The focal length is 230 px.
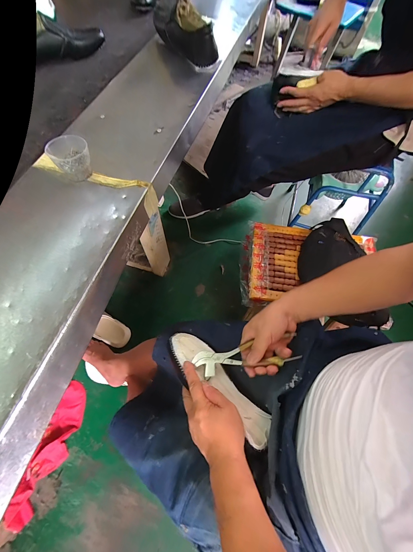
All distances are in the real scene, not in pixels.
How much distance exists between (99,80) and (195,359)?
2.556 feet

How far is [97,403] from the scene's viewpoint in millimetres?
847

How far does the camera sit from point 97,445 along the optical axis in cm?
78.5

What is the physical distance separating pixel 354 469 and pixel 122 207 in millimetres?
452

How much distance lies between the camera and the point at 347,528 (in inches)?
8.98

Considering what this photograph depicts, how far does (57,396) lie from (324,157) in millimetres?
837

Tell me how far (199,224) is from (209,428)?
920mm

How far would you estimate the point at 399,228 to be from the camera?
116.2 centimetres

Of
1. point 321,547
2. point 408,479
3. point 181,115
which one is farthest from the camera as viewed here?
point 181,115

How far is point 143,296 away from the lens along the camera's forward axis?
1.002 meters

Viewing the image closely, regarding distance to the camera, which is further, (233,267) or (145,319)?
(233,267)

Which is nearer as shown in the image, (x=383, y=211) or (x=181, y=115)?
(x=181, y=115)

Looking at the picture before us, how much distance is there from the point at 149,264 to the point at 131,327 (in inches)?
10.83

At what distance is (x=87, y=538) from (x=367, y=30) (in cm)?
271.1

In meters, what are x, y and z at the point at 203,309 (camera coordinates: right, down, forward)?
(-0.015, 0.146, 0.996)

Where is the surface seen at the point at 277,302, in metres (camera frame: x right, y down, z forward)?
(0.129, 0.048, 0.414)

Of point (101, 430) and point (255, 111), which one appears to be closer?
point (255, 111)

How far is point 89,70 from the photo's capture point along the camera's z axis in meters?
0.644

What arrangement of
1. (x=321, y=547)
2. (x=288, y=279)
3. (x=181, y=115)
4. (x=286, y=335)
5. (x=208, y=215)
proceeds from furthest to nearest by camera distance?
(x=208, y=215) > (x=288, y=279) > (x=181, y=115) > (x=286, y=335) > (x=321, y=547)

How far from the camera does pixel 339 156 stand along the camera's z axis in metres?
0.671

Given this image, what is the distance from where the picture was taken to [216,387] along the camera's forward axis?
0.405 m

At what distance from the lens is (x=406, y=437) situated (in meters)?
0.212

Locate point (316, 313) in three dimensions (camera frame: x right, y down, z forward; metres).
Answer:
(0.194, 0.066, 0.401)
